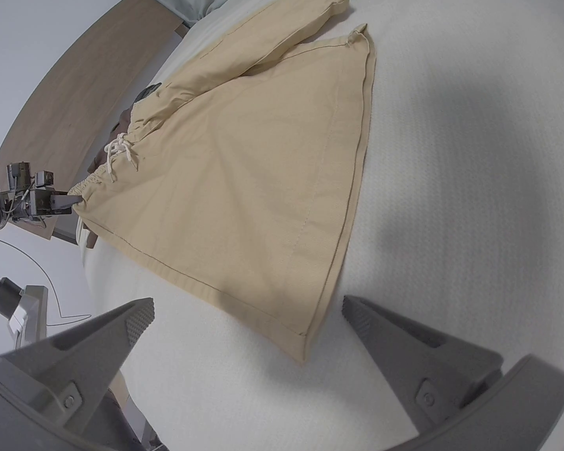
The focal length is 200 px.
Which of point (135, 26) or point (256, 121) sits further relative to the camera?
point (135, 26)

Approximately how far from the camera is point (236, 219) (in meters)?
0.139

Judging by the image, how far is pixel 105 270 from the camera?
0.900 ft

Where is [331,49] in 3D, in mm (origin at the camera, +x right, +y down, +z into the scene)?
(52, -157, 147)

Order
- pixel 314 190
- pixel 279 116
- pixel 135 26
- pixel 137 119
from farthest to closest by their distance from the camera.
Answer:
pixel 135 26 > pixel 137 119 > pixel 279 116 > pixel 314 190

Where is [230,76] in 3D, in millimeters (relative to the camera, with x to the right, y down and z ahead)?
(-57, -180, 203)

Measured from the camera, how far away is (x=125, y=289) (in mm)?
210

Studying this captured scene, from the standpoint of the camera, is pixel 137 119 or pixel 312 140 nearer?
pixel 312 140

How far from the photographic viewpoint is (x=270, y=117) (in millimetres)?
155

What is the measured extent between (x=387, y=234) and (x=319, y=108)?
4.02 inches

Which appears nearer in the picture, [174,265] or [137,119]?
[174,265]

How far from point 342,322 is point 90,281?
488 millimetres

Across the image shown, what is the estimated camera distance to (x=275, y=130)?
0.488 feet

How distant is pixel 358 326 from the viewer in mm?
81

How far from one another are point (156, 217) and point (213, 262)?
0.359 feet

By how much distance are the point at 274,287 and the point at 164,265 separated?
112 millimetres

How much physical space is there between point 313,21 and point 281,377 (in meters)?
0.289

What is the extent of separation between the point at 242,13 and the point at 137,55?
81.4 cm

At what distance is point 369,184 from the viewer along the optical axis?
0.346 ft

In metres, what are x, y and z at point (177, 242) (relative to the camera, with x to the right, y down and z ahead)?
(-0.090, 0.016, 0.163)

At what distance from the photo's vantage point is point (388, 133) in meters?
0.105

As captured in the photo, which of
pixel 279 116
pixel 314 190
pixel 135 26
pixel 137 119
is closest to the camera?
pixel 314 190

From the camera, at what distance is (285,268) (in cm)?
11.4
